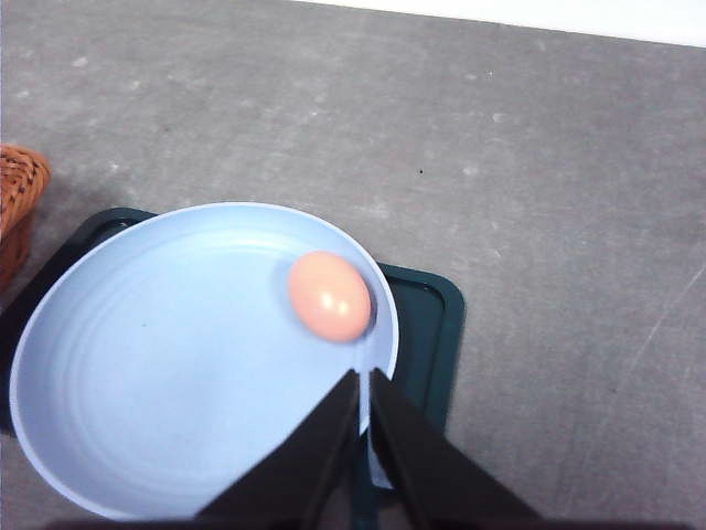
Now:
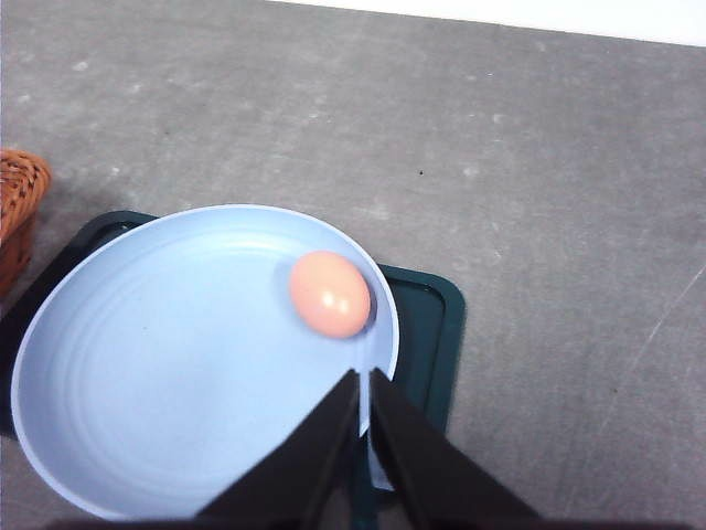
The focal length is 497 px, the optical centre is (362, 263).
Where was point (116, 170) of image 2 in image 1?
[115, 167]
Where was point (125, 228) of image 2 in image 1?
[124, 225]
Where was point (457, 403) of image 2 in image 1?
[456, 403]
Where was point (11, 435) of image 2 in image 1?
[10, 433]
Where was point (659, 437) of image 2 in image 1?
[657, 438]
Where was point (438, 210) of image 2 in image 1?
[438, 209]
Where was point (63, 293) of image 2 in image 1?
[62, 290]
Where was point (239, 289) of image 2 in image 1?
[239, 288]
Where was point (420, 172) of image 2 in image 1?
[420, 171]
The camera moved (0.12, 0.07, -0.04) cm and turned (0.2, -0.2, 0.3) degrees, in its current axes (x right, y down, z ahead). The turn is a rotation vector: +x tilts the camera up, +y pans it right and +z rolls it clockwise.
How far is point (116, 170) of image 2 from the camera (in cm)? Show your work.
Same point in image 1: (115, 167)
Lens distortion: small
With the camera's turn undone = (115, 167) rotated by (-0.2, 0.2, -0.3) degrees = (117, 170)
Disparity in x = 117 - 116 = 1 px, too small to triangulate
Depth by eye ~ 40.4 cm
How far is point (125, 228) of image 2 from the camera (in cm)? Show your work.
Same point in image 1: (124, 225)
Lens distortion: small
With the camera's turn undone = (124, 225) rotated by (-0.2, 0.2, -0.3) degrees = (126, 228)
Disparity in x = 126 - 125 = 1 px, too small to triangulate
Depth by eye ~ 36.0 cm
